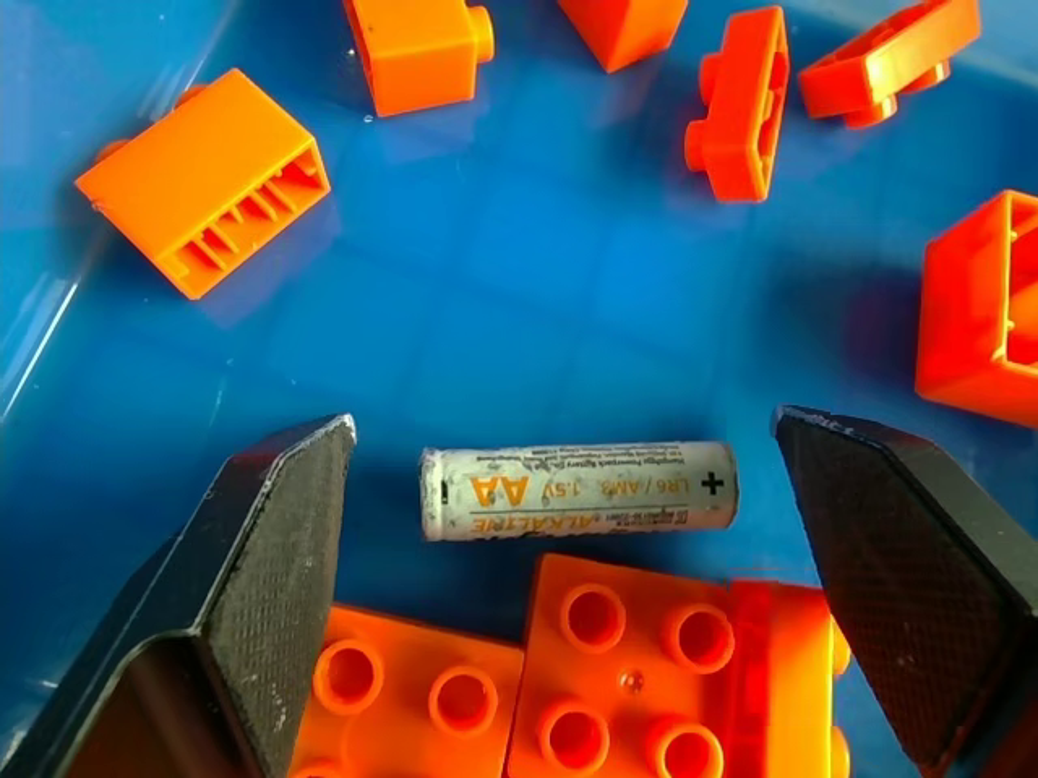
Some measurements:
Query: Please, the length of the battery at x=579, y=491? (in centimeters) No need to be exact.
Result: approximately 5 centimeters
